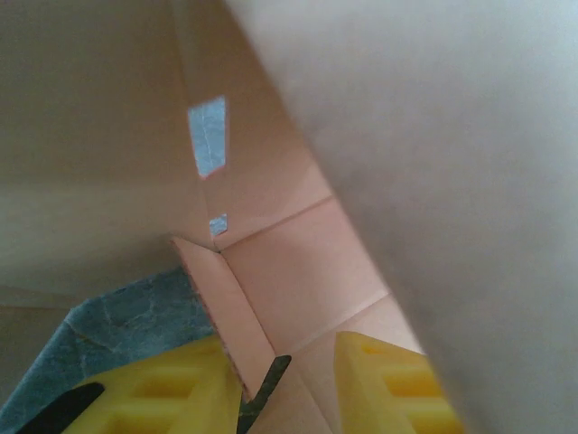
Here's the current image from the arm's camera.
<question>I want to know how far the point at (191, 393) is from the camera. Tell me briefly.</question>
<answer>Somewhere near 6.3 cm.</answer>
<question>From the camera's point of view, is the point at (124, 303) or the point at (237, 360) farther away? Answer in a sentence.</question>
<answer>My answer is the point at (124, 303).</answer>
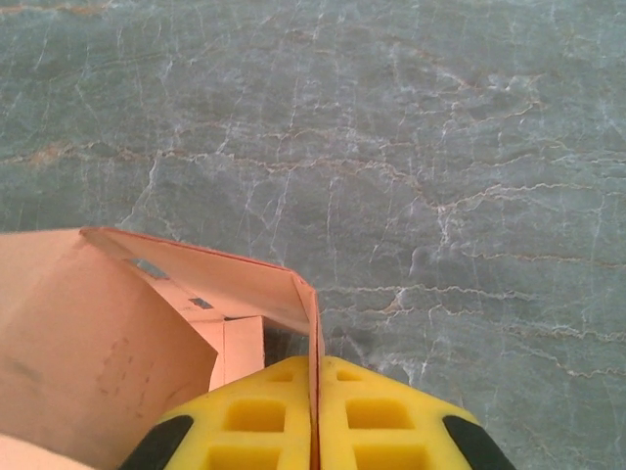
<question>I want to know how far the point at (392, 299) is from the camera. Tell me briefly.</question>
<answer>Somewhere near 17.0 cm.</answer>
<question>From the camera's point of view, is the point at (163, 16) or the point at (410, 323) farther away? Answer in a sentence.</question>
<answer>My answer is the point at (163, 16).</answer>
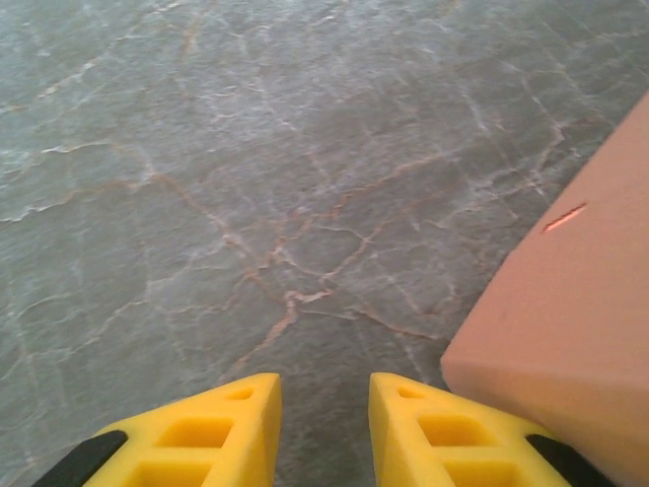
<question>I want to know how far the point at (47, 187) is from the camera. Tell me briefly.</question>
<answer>Somewhere near 13.7 cm.</answer>
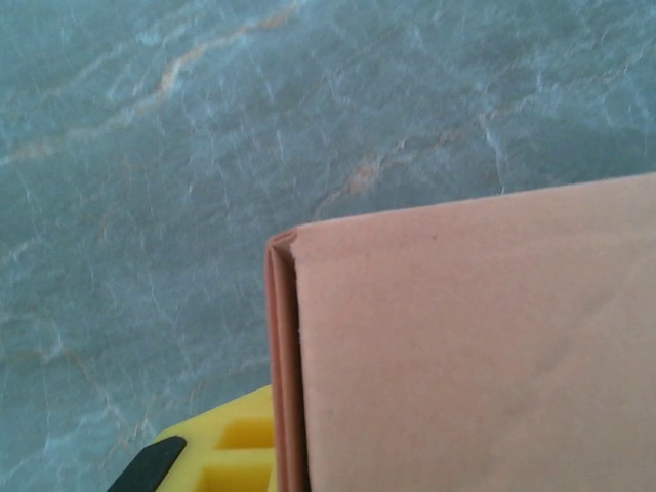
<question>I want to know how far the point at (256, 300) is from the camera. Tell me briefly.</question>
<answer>Somewhere near 17.6 cm.</answer>
